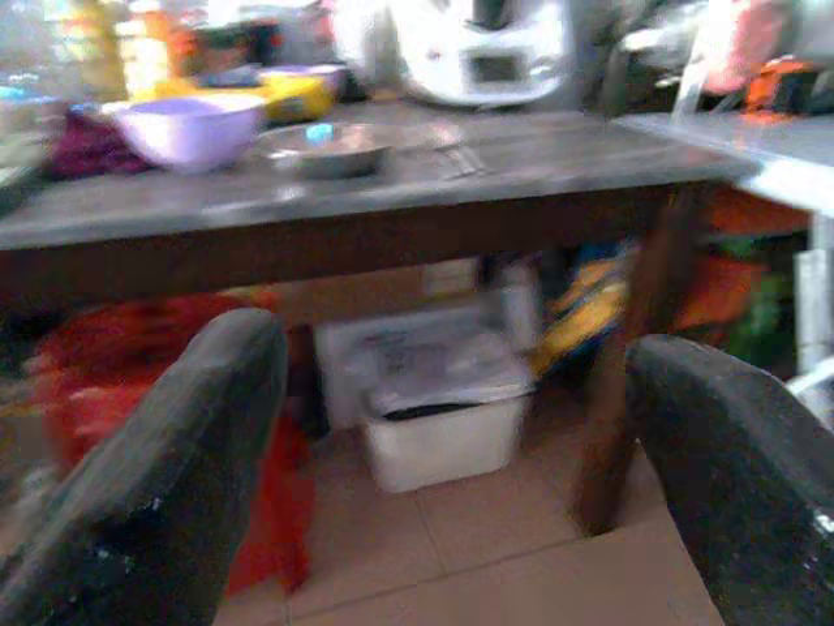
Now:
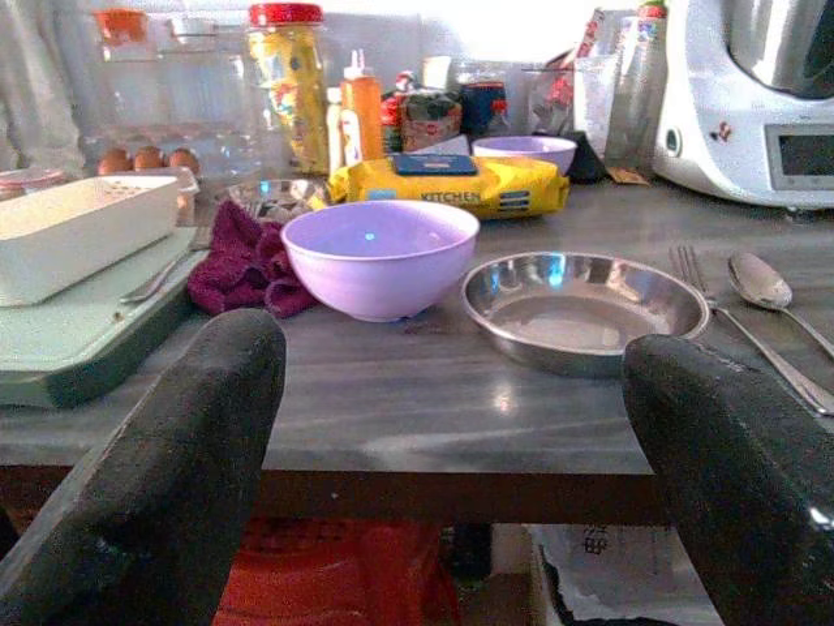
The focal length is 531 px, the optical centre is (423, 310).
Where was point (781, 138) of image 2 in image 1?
[476, 60]
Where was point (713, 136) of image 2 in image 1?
[428, 58]
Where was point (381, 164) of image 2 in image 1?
[182, 81]
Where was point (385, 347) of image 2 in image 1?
[206, 180]
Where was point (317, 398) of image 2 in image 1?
[166, 201]
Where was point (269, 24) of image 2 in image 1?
out of view
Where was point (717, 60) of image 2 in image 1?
[427, 4]
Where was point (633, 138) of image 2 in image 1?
[385, 67]
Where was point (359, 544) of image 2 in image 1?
hidden
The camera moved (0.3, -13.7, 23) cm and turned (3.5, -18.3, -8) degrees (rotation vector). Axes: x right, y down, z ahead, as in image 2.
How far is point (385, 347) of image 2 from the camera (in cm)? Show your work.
Same point in image 1: (206, 180)
Lens distortion: small
Corrected for the turn = (206, 180) rotated by (-3.5, 18.3, 8) degrees = (404, 206)
Disparity in y = 206 - 347 = -141 px
Pixels from centre = 206 - 310 = -104 px
Depth = (focal length * move down - pixels from centre * move ahead) / disparity = (531 * (-13.7) - (-104) * 23) / (-141) = (-7274.7 - (-2392)) / (-141) = -4882.7 / (-141) = 34.6 cm
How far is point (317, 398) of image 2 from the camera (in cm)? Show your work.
Same point in image 1: (166, 201)
Lens distortion: small
Corrected for the turn = (166, 201) rotated by (-3.5, 18.3, 8) degrees = (367, 223)
Disparity in y = 223 - 398 = -175 px
Pixels from centre = 223 - 310 = -87 px
Depth = (focal length * move down - pixels from centre * move ahead) / disparity = (531 * (-13.7) - (-87) * 23) / (-175) = (-7274.7 - (-2001)) / (-175) = -5273.7 / (-175) = 30.1 cm
